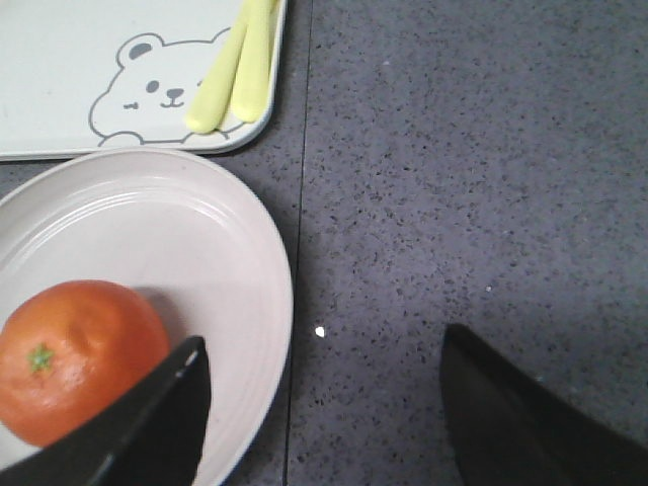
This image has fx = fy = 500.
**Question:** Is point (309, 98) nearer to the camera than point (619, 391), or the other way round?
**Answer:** Point (619, 391).

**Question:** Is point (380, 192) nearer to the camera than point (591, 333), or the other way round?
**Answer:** Point (591, 333).

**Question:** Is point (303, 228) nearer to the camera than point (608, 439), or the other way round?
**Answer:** Point (608, 439).

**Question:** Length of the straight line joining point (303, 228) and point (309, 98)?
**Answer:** 9.1 cm.

